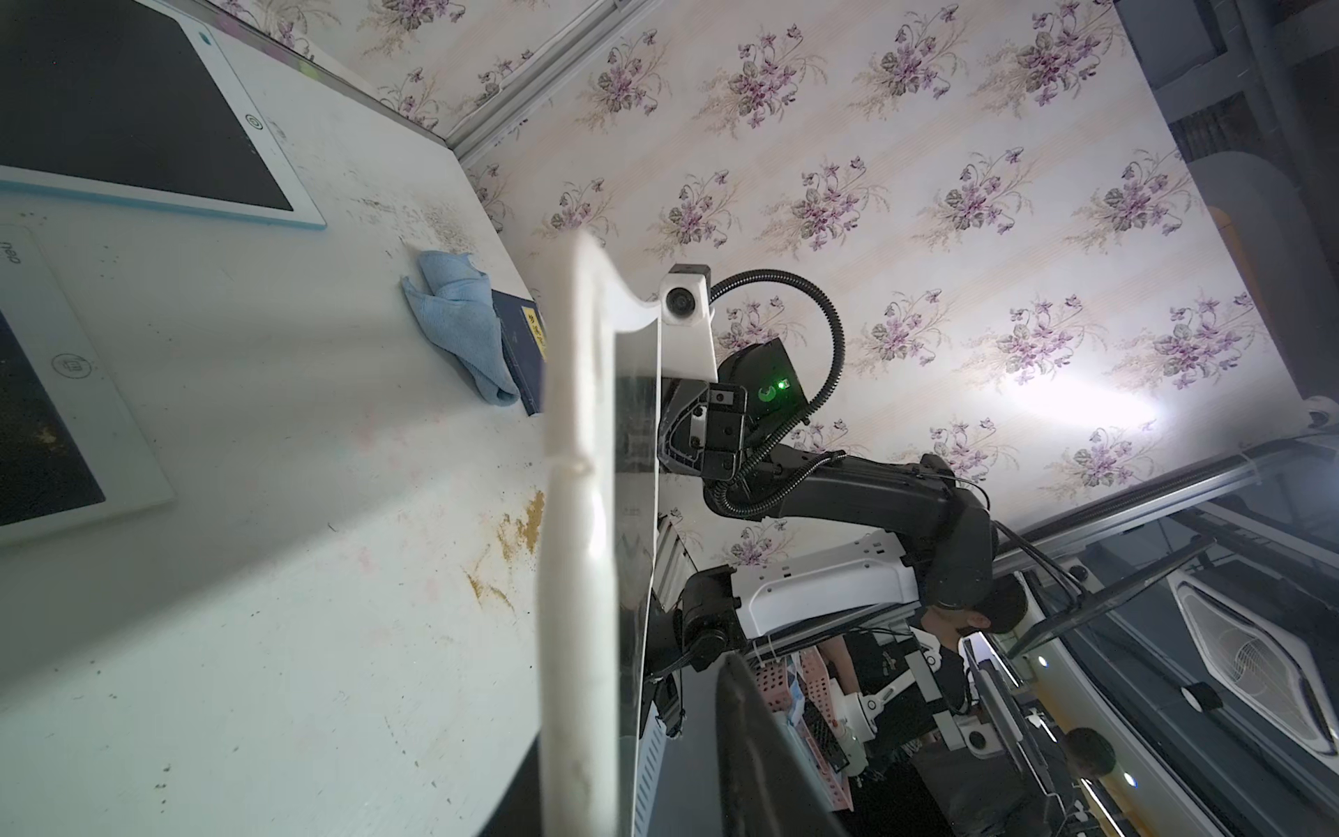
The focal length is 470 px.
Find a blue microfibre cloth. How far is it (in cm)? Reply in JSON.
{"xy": [457, 321], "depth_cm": 52.2}
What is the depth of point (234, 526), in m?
0.276
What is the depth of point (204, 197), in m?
0.347
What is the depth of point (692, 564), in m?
0.917
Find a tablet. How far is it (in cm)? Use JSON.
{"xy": [132, 120], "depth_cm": 32.5}
